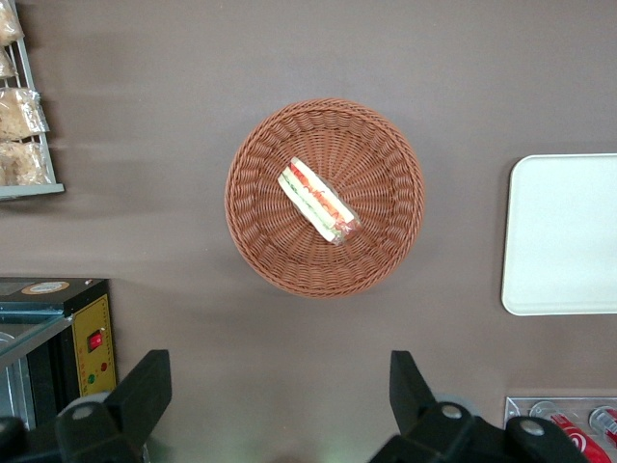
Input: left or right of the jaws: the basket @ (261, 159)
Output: left
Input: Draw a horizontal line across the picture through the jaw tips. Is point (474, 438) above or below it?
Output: below
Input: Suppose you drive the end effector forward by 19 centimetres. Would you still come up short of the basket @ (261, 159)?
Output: yes
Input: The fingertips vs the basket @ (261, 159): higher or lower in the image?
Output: lower
